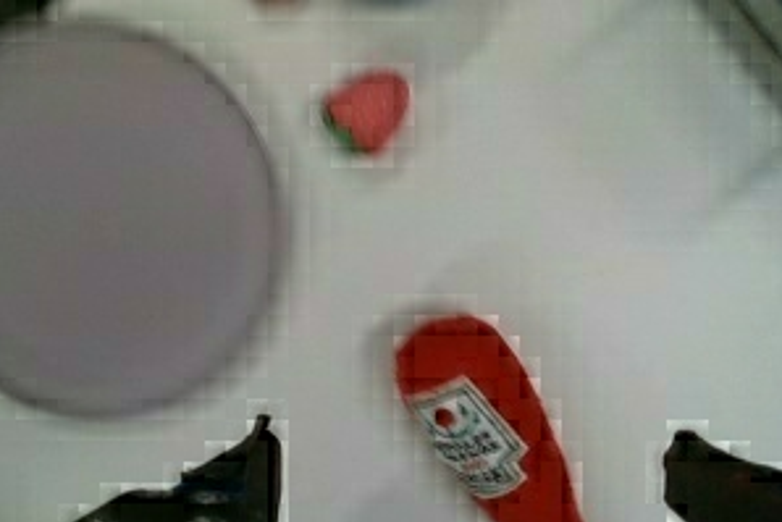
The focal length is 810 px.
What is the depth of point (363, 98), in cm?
48.2
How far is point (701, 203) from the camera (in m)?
0.519
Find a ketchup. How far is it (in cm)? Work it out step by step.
Location: (471, 400)
Endpoints: (474, 492), (551, 439)
Size in pixels = sqrt((551 - 474)**2 + (492 - 439)**2) = 93 px
Real size ~ 5.5 cm
Distance from the camera = focal length * real size / size in pixels = 810 * 5.5 / 93 = 47.9 cm
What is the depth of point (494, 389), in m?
0.464
